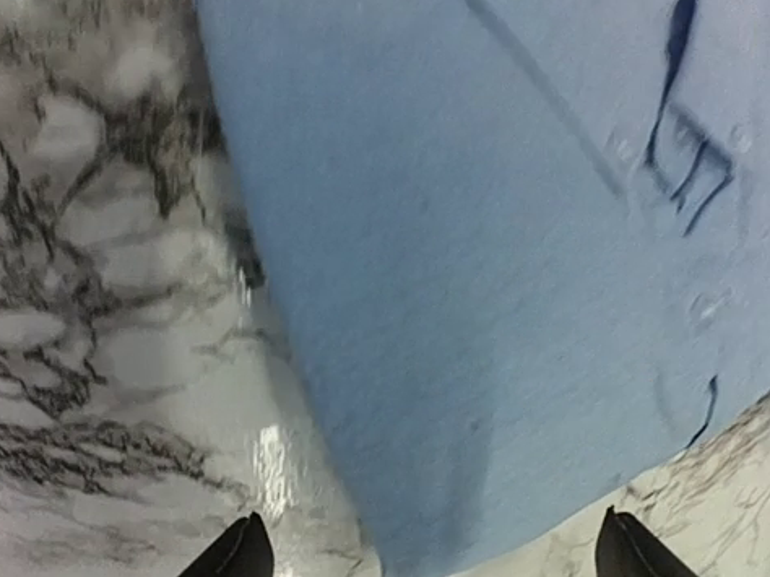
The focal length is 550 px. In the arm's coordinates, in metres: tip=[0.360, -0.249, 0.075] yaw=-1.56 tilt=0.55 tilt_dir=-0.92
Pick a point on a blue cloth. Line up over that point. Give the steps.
Blue cloth: at (533, 145)
Going straight down, the gripper lands at: (373, 477)
Gap right in the image ~ 0.044 m
Gap up in the image ~ 0.077 m
Image right, in the arm's axes = (cos(yaw), sin(yaw)) = (cos(-1.56), sin(-1.56)) = (0.011, -1.000)
Image up, in the arm's axes = (-sin(yaw), cos(yaw)) = (1.000, 0.011)
Move = gap right * image right + gap up * image up = 0.044 * (0.011, -1.000) + 0.077 * (1.000, 0.011) = (0.077, -0.043) m
Goal = tip + move = (0.360, -0.249) + (0.077, -0.043) = (0.437, -0.292) m
Length of the move = sqrt(0.077**2 + (-0.043)**2) = 0.088 m
Lined up already (within 0.02 m)? 0.088 >= 0.02, so no
